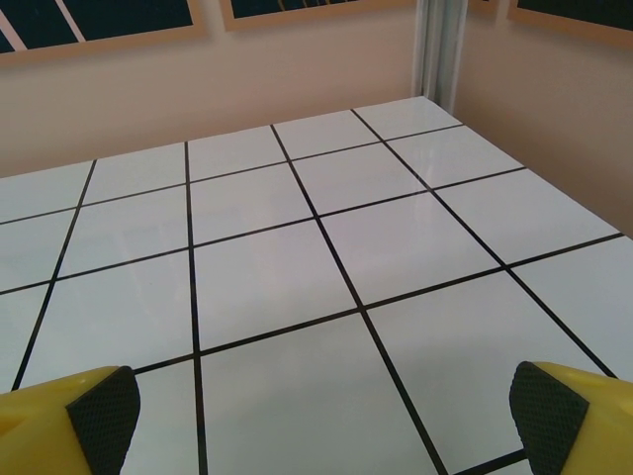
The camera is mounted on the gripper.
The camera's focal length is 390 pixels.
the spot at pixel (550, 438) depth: 8.0 centimeters
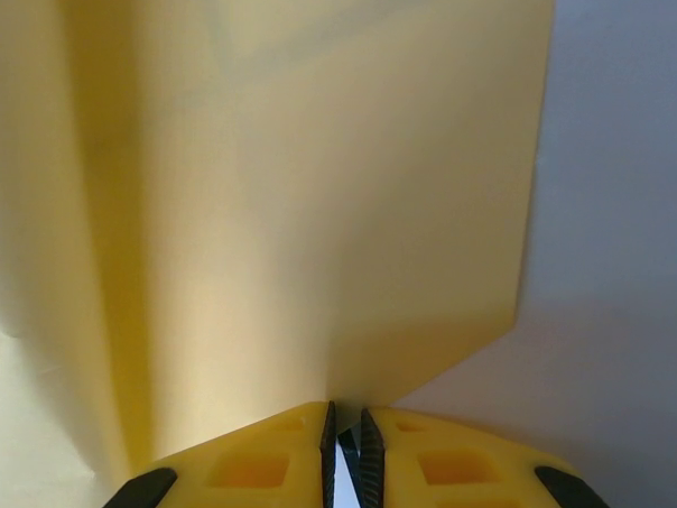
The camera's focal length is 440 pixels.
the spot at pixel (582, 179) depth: 6.0 centimeters
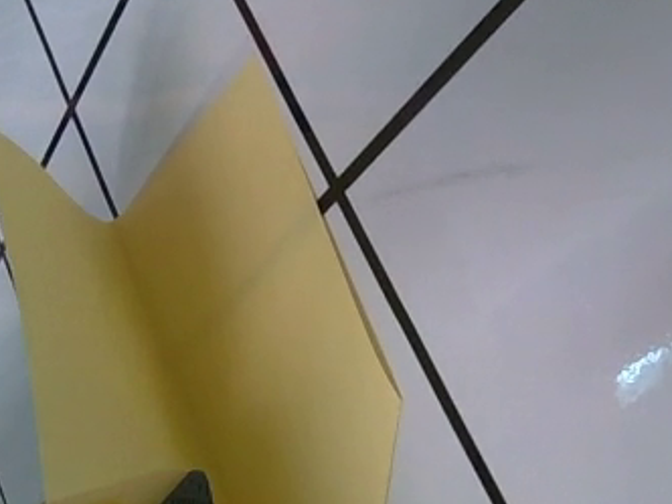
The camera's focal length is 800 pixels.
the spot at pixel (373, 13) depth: 17.3 centimeters
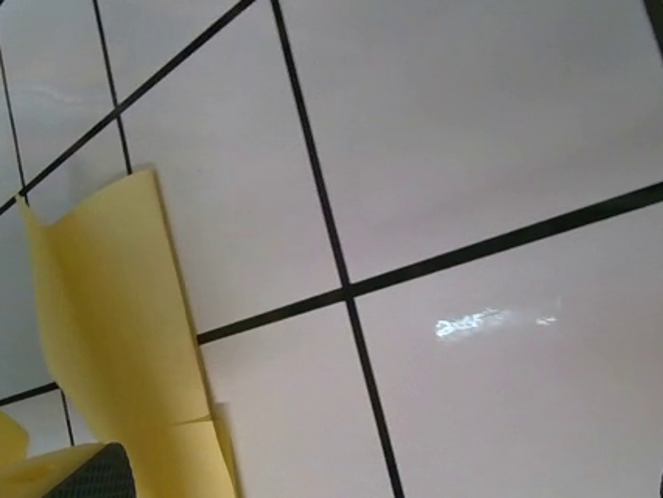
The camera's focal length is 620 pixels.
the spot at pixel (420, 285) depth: 16.2 centimeters
